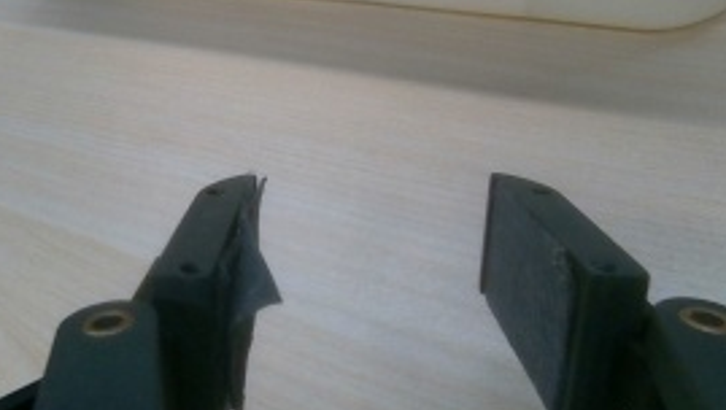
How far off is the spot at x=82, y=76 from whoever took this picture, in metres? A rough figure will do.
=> 0.23 meters.
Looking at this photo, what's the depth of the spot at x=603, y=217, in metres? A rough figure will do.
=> 0.15 meters.
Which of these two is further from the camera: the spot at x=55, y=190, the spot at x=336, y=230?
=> The spot at x=55, y=190.
